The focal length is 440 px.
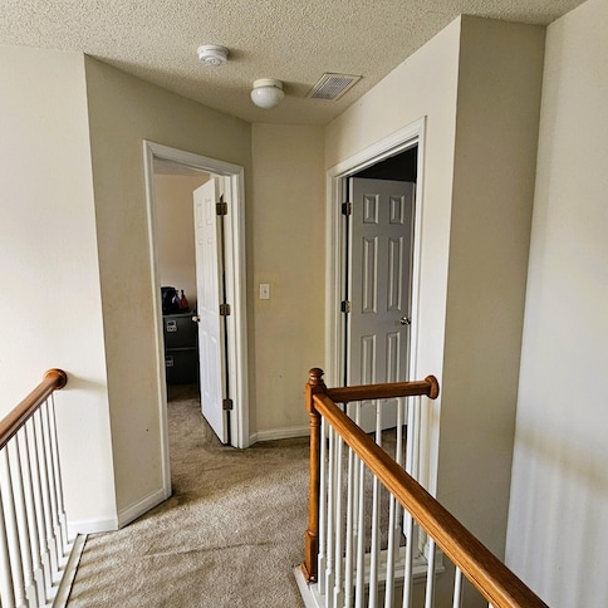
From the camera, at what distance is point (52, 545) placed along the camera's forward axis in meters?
1.84

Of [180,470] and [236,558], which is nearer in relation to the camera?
[236,558]

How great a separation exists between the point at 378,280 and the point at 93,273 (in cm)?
199

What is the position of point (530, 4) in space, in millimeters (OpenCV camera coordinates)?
(854, -1128, 1761)

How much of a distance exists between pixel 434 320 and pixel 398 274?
144 cm

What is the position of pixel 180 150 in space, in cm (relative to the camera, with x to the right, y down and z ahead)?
(-70, -86, 251)

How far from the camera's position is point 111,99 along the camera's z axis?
6.99 feet

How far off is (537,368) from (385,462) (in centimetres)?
112

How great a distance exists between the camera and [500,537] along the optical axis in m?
2.11

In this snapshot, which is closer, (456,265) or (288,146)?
(456,265)

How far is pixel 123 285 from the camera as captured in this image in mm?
2214

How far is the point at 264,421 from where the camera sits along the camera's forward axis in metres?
3.27

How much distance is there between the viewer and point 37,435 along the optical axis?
1.83m

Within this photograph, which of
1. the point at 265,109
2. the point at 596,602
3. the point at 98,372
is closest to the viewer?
the point at 596,602

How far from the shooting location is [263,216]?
313 cm

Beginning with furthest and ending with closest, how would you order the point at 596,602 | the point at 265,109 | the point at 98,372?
1. the point at 265,109
2. the point at 98,372
3. the point at 596,602

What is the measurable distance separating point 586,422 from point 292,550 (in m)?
1.40

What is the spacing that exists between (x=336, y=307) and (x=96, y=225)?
1.72 metres

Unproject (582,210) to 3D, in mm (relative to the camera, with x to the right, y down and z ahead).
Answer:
(1086, -361, 1783)

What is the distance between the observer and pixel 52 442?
77.9 inches

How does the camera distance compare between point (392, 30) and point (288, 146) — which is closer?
point (392, 30)

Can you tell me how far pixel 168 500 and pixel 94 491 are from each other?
466 millimetres

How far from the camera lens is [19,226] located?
1984 millimetres
